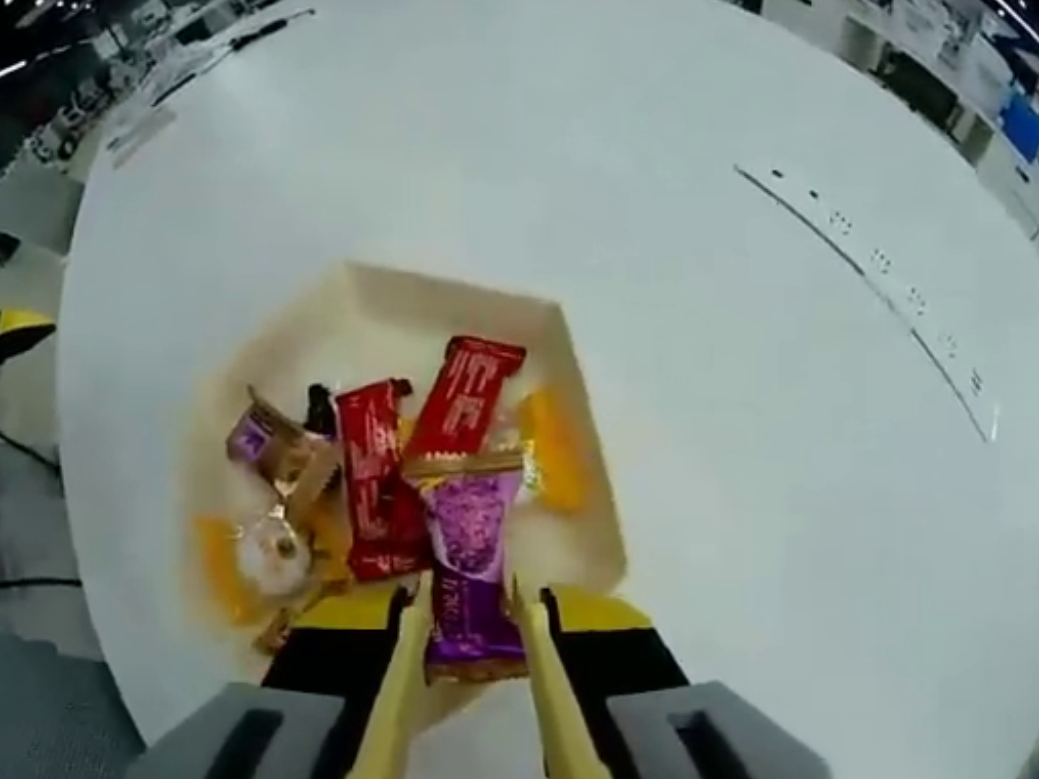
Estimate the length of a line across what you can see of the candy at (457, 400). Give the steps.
Physical size ≈ 2.7 cm
Opposite edges: (431, 390), (490, 414)
Size in pixels = sqrt((490 - 431)^2 + (414 - 390)^2) = 64 px
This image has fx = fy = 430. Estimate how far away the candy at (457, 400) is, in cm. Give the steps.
Depth = focal length * physical size / size in pixels = 430 * 2.7 / 64 = 18.1 cm
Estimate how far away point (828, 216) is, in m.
0.225
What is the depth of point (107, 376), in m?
0.263
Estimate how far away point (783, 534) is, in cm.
16.0
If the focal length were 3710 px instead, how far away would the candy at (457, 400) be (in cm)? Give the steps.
Depth = focal length * physical size / size in pixels = 3710 * 2.7 / 64 = 156.5 cm
